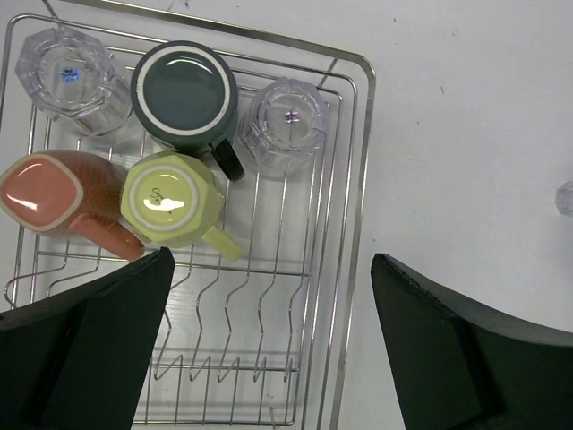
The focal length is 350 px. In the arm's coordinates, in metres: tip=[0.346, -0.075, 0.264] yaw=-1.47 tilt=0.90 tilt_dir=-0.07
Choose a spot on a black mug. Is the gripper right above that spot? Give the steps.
Black mug: at (183, 94)
Going straight down, the gripper lands at: (234, 232)
Gap right in the image ~ -0.048 m
Gap up in the image ~ 0.113 m
Image right, in the arm's axes = (cos(yaw), sin(yaw)) = (cos(-1.47), sin(-1.47)) = (0.101, -0.995)
Image up, in the arm's axes = (-sin(yaw), cos(yaw)) = (0.995, 0.101)
Move = gap right * image right + gap up * image up = -0.048 * (0.101, -0.995) + 0.113 * (0.995, 0.101) = (0.108, 0.059) m
Goal = tip + move = (0.346, -0.075) + (0.108, 0.059) = (0.454, -0.016) m
Length of the move = sqrt(0.108**2 + 0.059**2) = 0.123 m
Lined up (within 0.02 m)? 0.123 >= 0.02, so no
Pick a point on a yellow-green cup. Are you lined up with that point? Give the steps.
Yellow-green cup: at (171, 200)
Going straight down, the gripper lands at: (234, 232)
Gap right in the image ~ -0.053 m
Gap up in the image ~ 0.030 m
Image right, in the arm's axes = (cos(yaw), sin(yaw)) = (cos(-1.47), sin(-1.47)) = (0.101, -0.995)
Image up, in the arm's axes = (-sin(yaw), cos(yaw)) = (0.995, 0.101)
Move = gap right * image right + gap up * image up = -0.053 * (0.101, -0.995) + 0.030 * (0.995, 0.101) = (0.024, 0.056) m
Goal = tip + move = (0.346, -0.075) + (0.024, 0.056) = (0.370, -0.019) m
Length of the move = sqrt(0.024**2 + 0.056**2) = 0.061 m
Lined up (within 0.02 m)? 0.061 >= 0.02, so no
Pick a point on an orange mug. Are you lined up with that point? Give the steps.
Orange mug: at (56, 192)
Going straight down, the gripper lands at: (234, 232)
Gap right in the image ~ -0.131 m
Gap up in the image ~ 0.034 m
Image right, in the arm's axes = (cos(yaw), sin(yaw)) = (cos(-1.47), sin(-1.47)) = (0.101, -0.995)
Image up, in the arm's axes = (-sin(yaw), cos(yaw)) = (0.995, 0.101)
Move = gap right * image right + gap up * image up = -0.131 * (0.101, -0.995) + 0.034 * (0.995, 0.101) = (0.021, 0.134) m
Goal = tip + move = (0.346, -0.075) + (0.021, 0.134) = (0.367, 0.059) m
Length of the move = sqrt(0.021**2 + 0.134**2) = 0.136 m
Lined up (within 0.02 m)? 0.136 >= 0.02, so no
